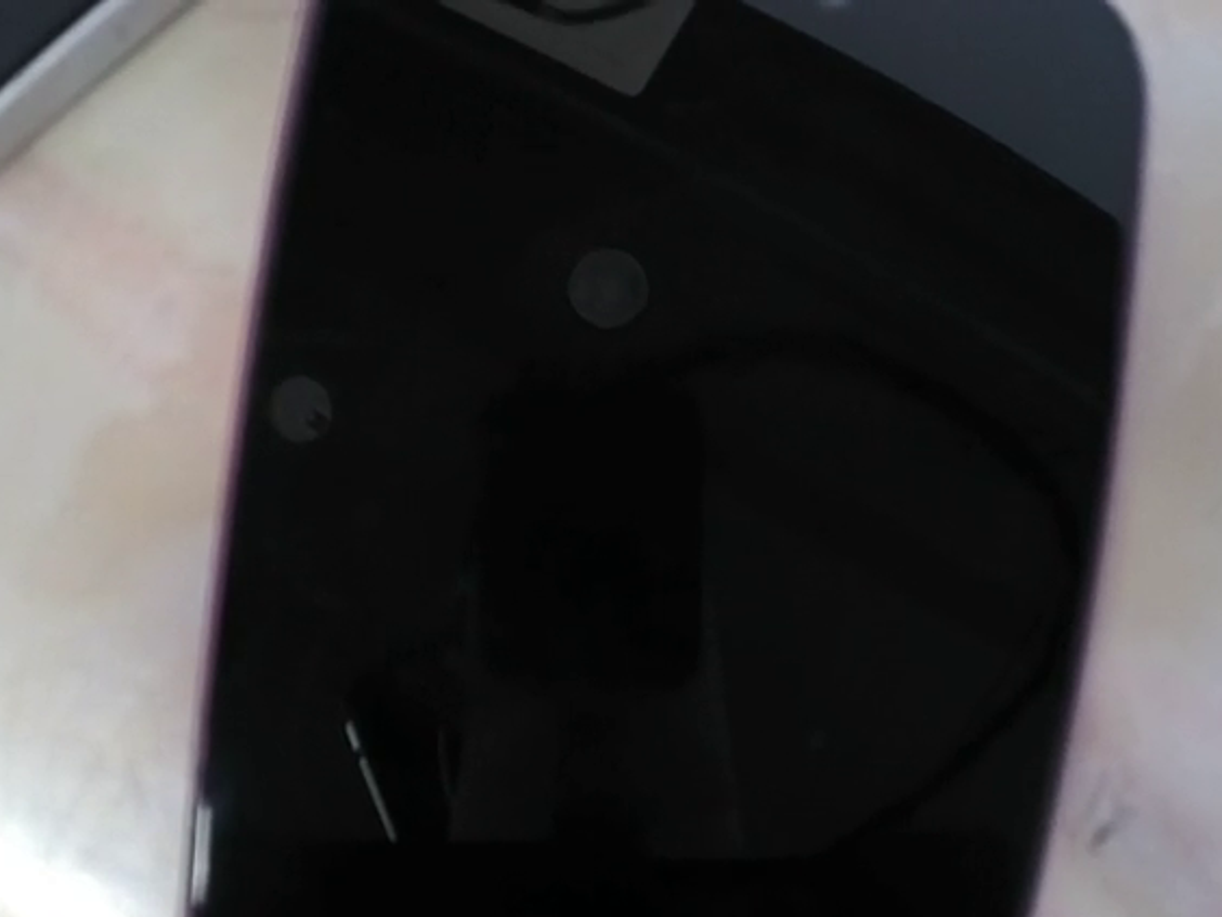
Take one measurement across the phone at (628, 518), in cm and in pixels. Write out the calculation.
Physical span ≈ 7.2 cm
Opposite edges: (233, 484), (1094, 559)
Span in pixels = √((1094 - 233)² + (559 - 484)²) = 864 px
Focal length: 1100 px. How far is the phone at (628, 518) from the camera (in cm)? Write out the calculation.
Depth = focal length × physical span / span in pixels = 1100 × 7.2 / 864 = 9.2 cm
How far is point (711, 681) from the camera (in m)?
0.09
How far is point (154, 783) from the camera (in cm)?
9.5
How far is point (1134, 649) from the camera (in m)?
0.10
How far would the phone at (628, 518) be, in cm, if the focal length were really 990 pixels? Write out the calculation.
Depth = focal length × physical span / span in pixels = 990 × 7.2 / 864 = 8.2 cm
